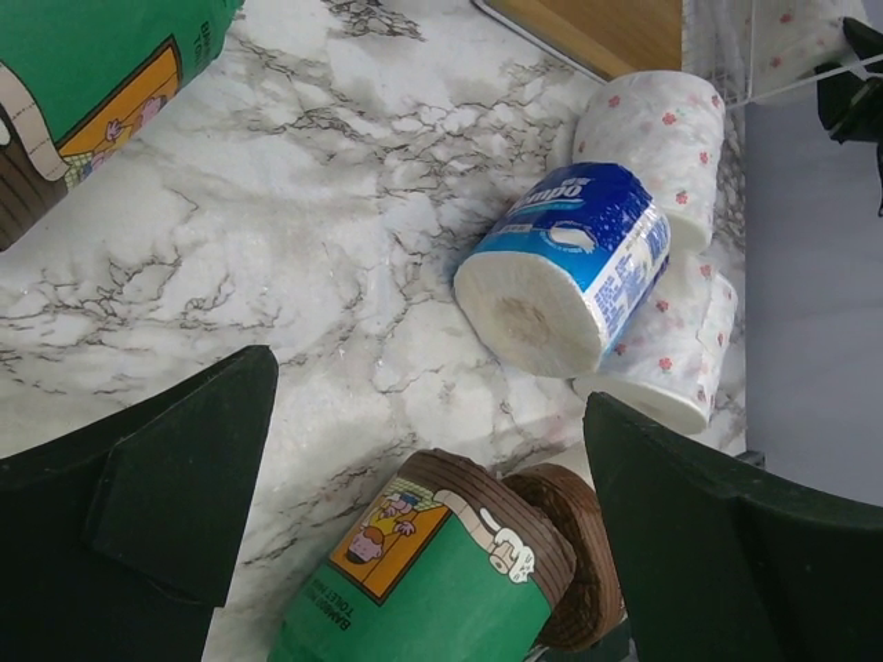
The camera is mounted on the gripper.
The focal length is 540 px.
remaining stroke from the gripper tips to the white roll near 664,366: 15.7 centimetres
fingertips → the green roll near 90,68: 14.0 centimetres
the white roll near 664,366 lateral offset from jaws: 16.8 centimetres right
